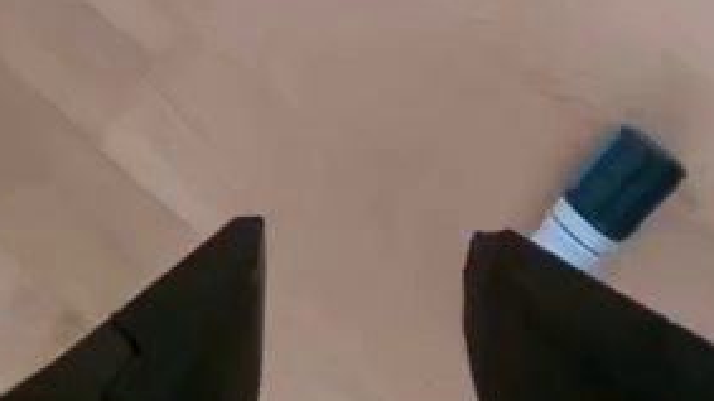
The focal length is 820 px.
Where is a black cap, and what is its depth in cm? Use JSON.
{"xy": [632, 172], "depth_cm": 19.8}
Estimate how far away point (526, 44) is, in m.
0.21
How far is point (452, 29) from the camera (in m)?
0.21
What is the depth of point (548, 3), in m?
0.21
